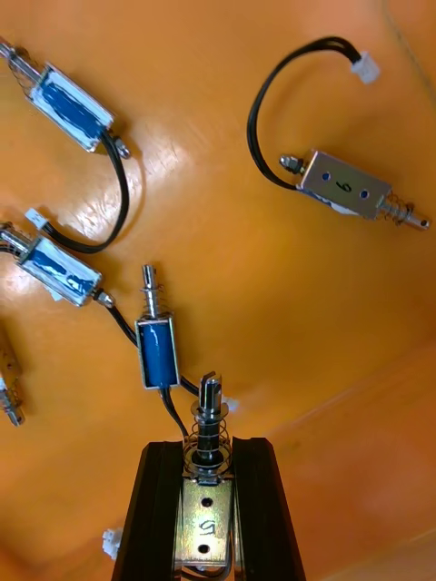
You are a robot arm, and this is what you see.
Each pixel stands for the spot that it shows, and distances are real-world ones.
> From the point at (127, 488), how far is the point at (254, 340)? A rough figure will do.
About 107mm.
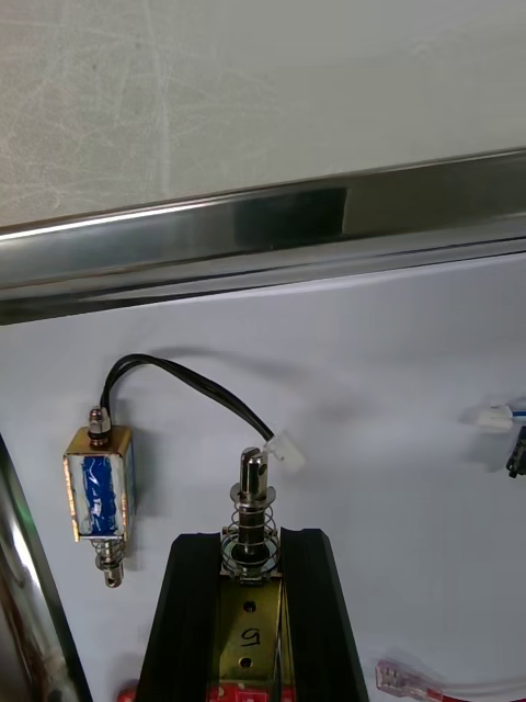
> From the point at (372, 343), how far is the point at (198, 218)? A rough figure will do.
About 59mm.
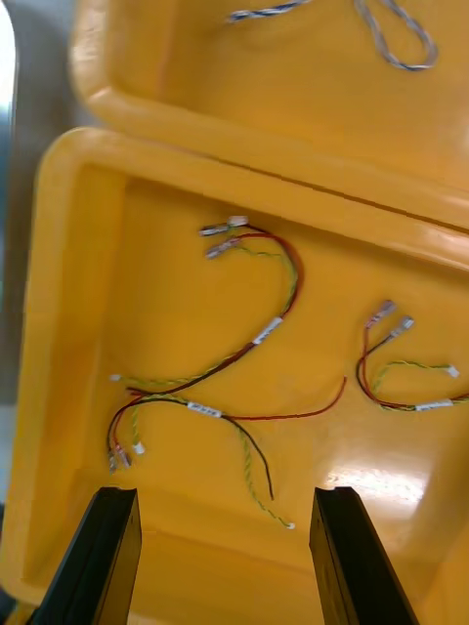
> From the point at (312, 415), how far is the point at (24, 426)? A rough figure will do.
About 179mm.
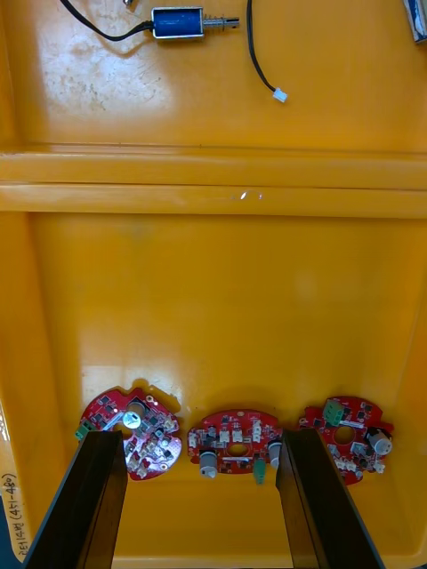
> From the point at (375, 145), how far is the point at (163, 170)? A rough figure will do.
About 154mm.
